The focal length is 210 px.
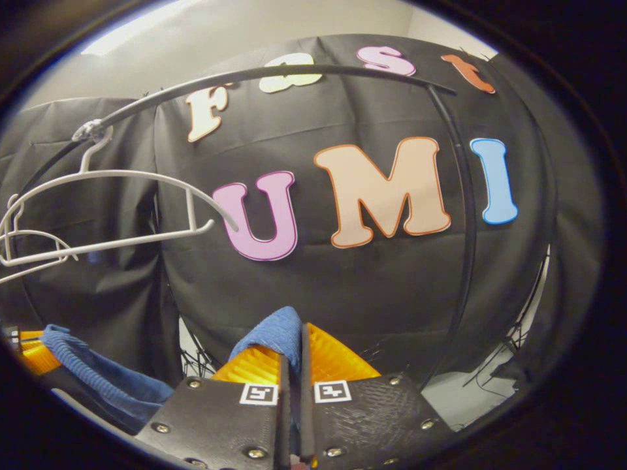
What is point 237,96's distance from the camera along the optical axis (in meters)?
0.595

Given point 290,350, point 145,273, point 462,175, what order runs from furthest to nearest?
point 145,273
point 462,175
point 290,350

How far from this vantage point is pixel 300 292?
642 mm

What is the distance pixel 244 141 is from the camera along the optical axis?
0.611 m

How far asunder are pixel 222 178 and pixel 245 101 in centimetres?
35.3

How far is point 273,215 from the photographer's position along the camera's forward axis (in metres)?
0.621

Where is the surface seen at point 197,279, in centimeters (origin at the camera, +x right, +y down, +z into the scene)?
(-45.7, 19.9, 72.0)

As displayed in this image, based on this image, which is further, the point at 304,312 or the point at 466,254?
the point at 304,312

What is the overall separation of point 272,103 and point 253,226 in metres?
0.491

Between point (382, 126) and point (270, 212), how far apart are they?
45.3 centimetres

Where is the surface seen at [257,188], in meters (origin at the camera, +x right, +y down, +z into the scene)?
(-0.174, -0.167, 0.622)

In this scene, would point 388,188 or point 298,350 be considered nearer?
point 298,350

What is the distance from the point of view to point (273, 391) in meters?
0.054

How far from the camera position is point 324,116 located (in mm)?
542

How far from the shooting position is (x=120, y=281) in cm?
49.8

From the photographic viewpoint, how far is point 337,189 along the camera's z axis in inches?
22.15

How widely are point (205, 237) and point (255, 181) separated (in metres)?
0.301

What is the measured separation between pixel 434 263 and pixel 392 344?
14.05 inches

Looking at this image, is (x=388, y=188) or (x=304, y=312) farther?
(x=304, y=312)

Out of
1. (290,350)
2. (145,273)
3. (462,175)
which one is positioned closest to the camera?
(290,350)

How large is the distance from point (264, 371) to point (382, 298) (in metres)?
0.594

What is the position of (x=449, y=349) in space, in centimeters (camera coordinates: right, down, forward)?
(54.8, 49.2, 56.6)

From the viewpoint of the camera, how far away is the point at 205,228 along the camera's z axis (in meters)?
0.237
